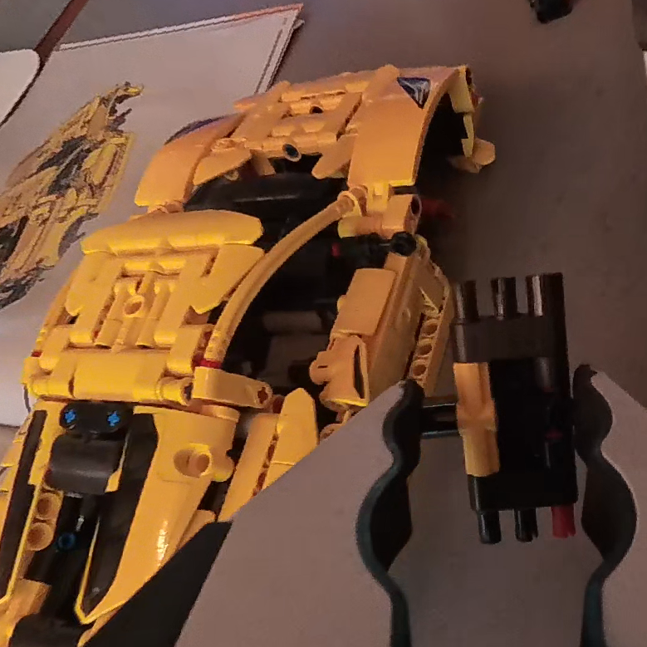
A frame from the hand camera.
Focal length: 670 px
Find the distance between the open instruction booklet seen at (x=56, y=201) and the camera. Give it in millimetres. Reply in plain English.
Maybe 404 mm.
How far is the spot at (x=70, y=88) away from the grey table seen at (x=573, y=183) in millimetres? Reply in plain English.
Looks like 343 mm.
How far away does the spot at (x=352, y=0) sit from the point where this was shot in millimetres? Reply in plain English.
The camera is 392 mm from the spot at (x=352, y=0).
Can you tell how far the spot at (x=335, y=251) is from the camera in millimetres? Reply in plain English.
Roughly 222 mm from the viewpoint.
